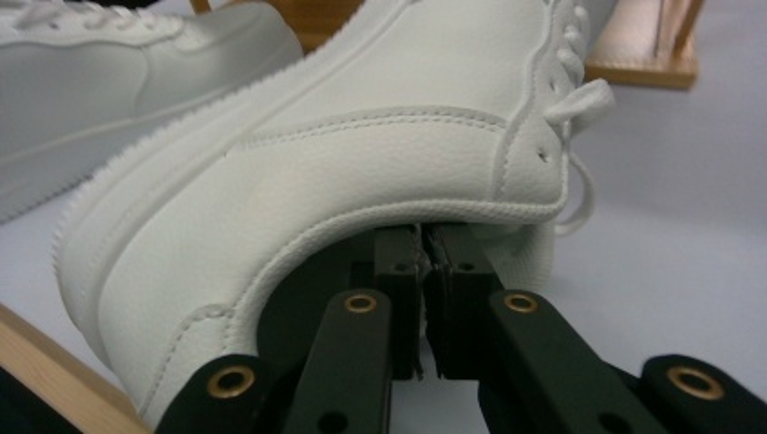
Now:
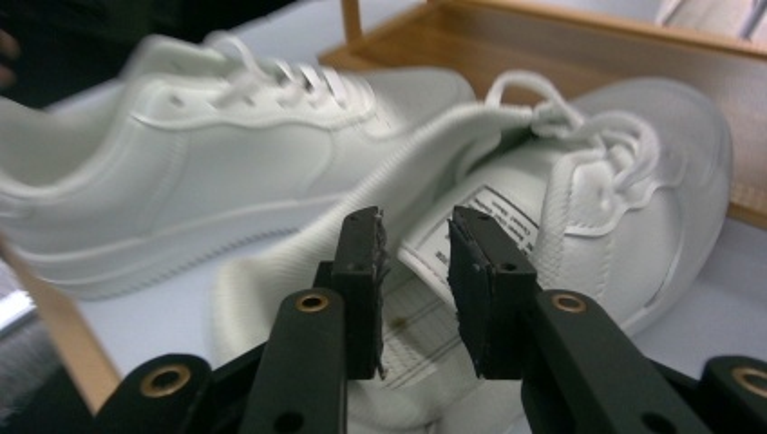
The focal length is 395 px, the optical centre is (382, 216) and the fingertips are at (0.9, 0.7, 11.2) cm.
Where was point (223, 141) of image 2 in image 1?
[30, 60]
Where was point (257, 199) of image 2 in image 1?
[89, 121]
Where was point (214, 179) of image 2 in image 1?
[36, 101]
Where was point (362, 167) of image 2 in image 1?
[181, 78]
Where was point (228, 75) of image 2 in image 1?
[21, 6]
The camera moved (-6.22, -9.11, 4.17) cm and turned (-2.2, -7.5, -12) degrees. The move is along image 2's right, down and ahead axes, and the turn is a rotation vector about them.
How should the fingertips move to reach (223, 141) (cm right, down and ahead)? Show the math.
In image 1: (30, 60)
Lens distortion: small
With the camera's turn undone = (30, 60) rotated by (2.2, 7.5, 12) degrees = (145, -2)
Shift in y = -2 − 141 = -143 px
Pixels from centre = -2 − 216 = -218 px
Depth = (focal length × move down − pixels from centre × move ahead) ÷ shift = (395 × (-9.11) − (-218) × 4.17) ÷ (-143) = (-3598.45 − (-909.06)) ÷ (-143) = -2689.39 ÷ (-143) = 18.8 cm
Right of the camera = (x − centre x) × depth ÷ focal length = (223 − 382) × 18.8 ÷ 395 = -7.6 cm
Down from the camera = (y − centre y) × depth ÷ focal length = (141 − 216) × 18.8 ÷ 395 = -3.6 cm
Offset = (right, down, depth) − fingertips = (-7.6, -3.6, 18.8) − (0.9, 0.7, 11.2) = (-8.5, -4.3, 7.6) cm
Between the fingers? no
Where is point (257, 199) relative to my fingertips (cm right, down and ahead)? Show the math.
In image 1: (89, 121)
Lens distortion: small
With the camera's turn undone = (89, 121) rotated by (2.2, 7.5, 12) degrees = (184, 63)
Shift in y = 63 − 199 = -136 px
Pixels from centre = 63 − 216 = -153 px
Depth = (focal length × move down − pixels from centre × move ahead) ÷ shift = (395 × (-9.11) − (-153) × 4.17) ÷ (-136) = (-3598.45 − (-638.01)) ÷ (-136) = -2960.44 ÷ (-136) = 21.8 cm
Right of the camera = (x − centre x) × depth ÷ focal length = (257 − 382) × 21.8 ÷ 395 = -6.9 cm
Down from the camera = (y − centre y) × depth ÷ focal length = (199 − 216) × 21.8 ÷ 395 = -0.9 cm
Offset = (right, down, depth) − fingertips = (-6.9, -0.9, 21.8) − (0.9, 0.7, 11.2) = (-7.8, -1.6, 10.6) cm
Between the fingers? no
